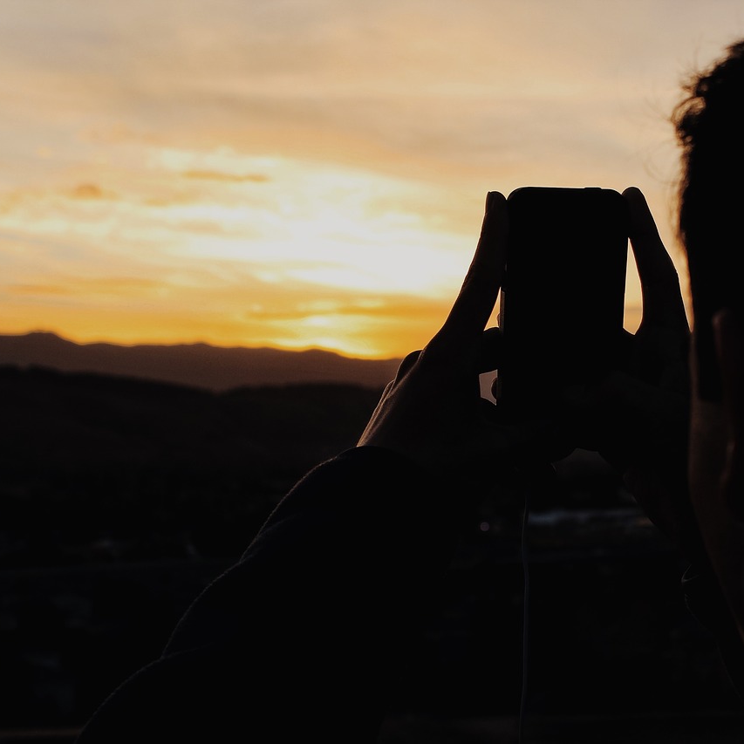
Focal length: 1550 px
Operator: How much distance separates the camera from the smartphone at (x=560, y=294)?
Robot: 82 centimeters
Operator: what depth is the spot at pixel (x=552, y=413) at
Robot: 81 centimeters
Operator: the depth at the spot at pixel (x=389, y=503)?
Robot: 66 centimeters
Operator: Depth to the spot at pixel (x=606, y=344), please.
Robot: 82 centimeters
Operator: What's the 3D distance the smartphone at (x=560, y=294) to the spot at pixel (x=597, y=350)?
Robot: 4 centimeters
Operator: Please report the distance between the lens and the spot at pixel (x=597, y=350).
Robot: 82 centimeters
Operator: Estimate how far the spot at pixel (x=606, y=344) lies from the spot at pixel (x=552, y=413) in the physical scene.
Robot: 5 centimeters
